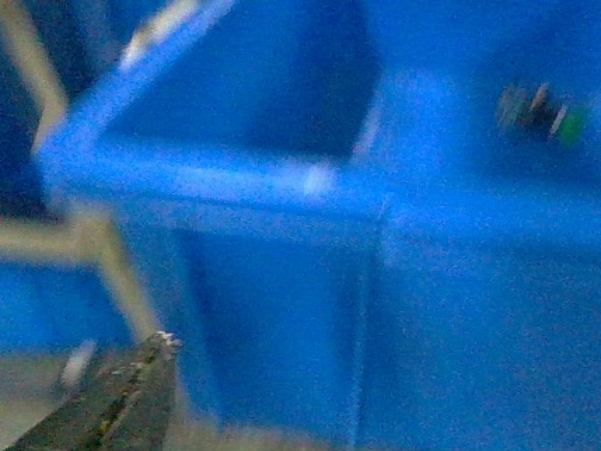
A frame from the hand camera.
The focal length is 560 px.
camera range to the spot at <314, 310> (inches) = 8.4
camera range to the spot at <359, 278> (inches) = 7.6
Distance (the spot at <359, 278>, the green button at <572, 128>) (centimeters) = 40.5
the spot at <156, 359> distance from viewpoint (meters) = 0.092
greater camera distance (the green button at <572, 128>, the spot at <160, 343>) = green button at <572, 128>
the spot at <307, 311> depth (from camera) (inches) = 8.5
